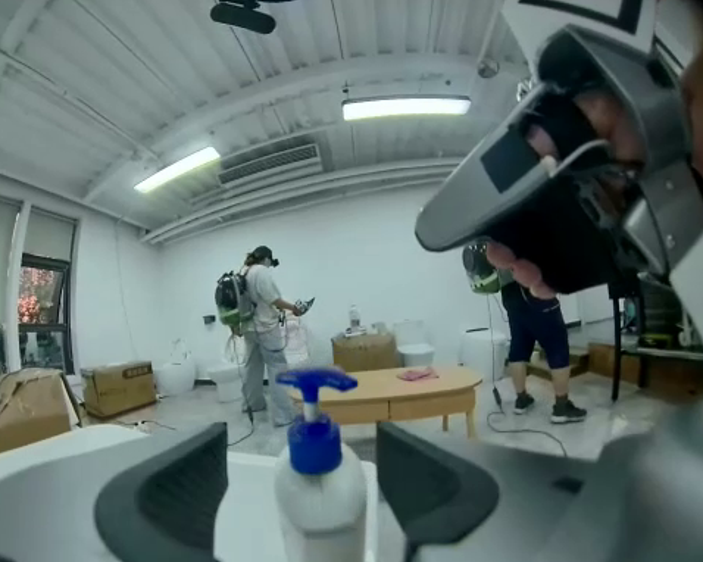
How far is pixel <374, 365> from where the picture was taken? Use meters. 1.85 m.
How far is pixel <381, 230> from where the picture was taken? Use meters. 2.91 m.
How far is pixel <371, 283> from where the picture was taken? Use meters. 2.81 m.
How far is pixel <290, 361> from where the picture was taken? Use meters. 2.18 m.
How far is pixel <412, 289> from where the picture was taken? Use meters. 2.78 m.
